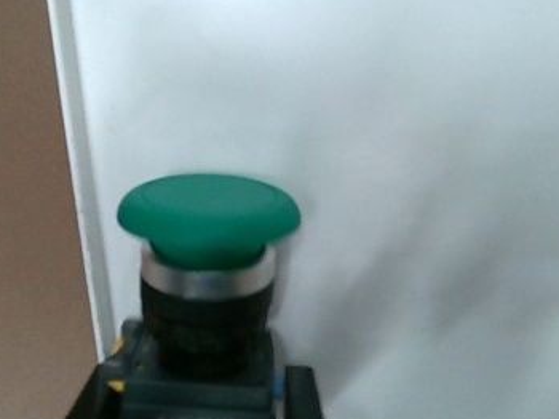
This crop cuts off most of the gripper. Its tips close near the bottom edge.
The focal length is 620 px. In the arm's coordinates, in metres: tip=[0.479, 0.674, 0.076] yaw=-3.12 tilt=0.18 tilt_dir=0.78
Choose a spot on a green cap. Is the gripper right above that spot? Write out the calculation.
Green cap: at (210, 215)
Spot straight below the gripper: (207, 402)
Offset right in the image ~ 0.004 m
Offset up in the image ~ 0.054 m
Image right, in the arm's axes = (cos(yaw), sin(yaw)) = (cos(-3.12), sin(-3.12)) = (-1.000, -0.022)
Image up, in the arm's axes = (-sin(yaw), cos(yaw)) = (0.022, -1.000)
Move = offset right * image right + offset up * image up = 0.004 * (-1.000, -0.022) + 0.054 * (0.022, -1.000) = (-0.003, -0.054) m
New position = tip + move = (0.479, 0.674) + (-0.003, -0.054) = (0.476, 0.620) m
Length of the move = sqrt((-0.003)**2 + (-0.054)**2) = 0.054 m
Lined up (within 0.02 m)? 0.054 >= 0.02, so no
